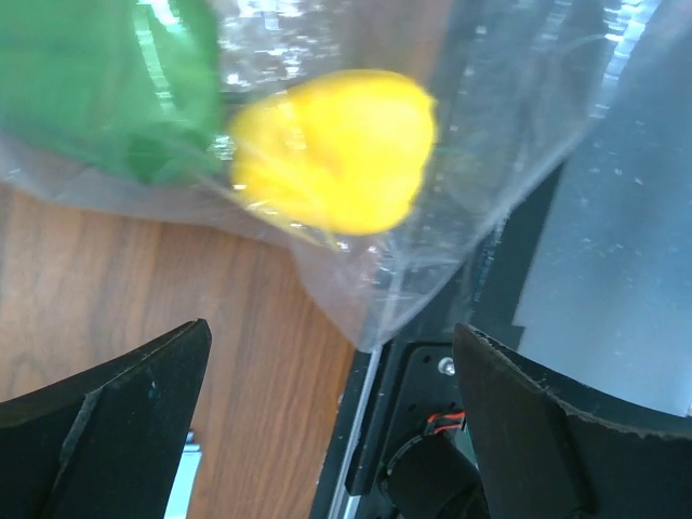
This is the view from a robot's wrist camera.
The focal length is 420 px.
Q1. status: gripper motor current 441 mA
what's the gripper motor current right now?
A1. 441 mA

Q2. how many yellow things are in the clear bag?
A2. just one

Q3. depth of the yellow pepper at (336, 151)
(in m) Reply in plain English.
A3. Roughly 0.17 m from the viewpoint.

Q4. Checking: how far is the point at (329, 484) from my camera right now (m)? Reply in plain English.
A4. Maybe 0.31 m.

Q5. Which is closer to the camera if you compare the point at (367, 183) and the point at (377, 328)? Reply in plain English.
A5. The point at (367, 183) is nearer the lens.

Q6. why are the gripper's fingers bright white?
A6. they aren't white, the gripper's fingers are black.

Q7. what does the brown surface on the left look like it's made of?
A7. wood, or a wood-look laminate

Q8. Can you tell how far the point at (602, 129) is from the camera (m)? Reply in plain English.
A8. Looks like 0.33 m.

